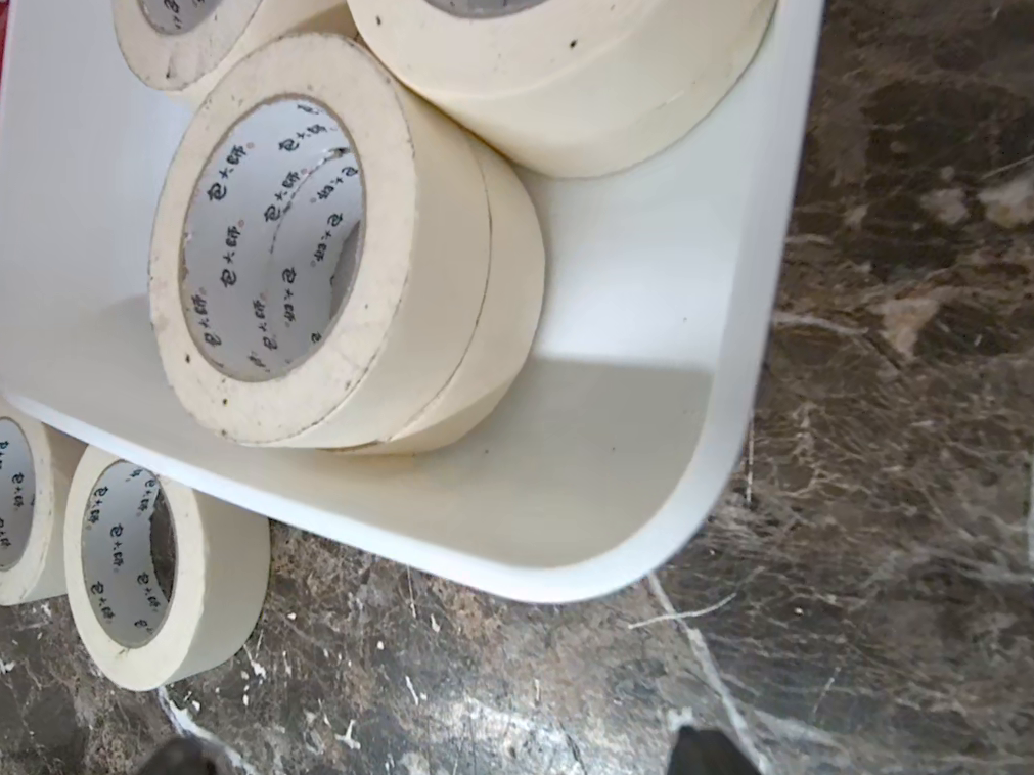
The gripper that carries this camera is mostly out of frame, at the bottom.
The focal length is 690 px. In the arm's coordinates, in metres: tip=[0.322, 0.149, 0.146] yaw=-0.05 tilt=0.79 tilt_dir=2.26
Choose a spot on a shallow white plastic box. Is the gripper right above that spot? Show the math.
Shallow white plastic box: pixel (632, 427)
Going straight down, the gripper lands at: (701, 593)
Offset right in the image ≈ -0.018 m
Offset up in the image ≈ 0.047 m
Image right, in the arm's axes = (cos(yaw), sin(yaw)) = (cos(-0.05), sin(-0.05)) = (0.999, -0.050)
Image up, in the arm's axes = (-sin(yaw), cos(yaw)) = (0.050, 0.999)
Move = offset right × image right + offset up × image up = -0.018 × (0.999, -0.050) + 0.047 × (0.050, 0.999) = (-0.016, 0.048) m
Goal = tip + move = (0.322, 0.149) + (-0.016, 0.048) = (0.306, 0.197) m
Distance to move = √((-0.016)² + 0.048²) = 0.051 m
Lined up (within 0.02 m)? 0.051 ≥ 0.02, so no
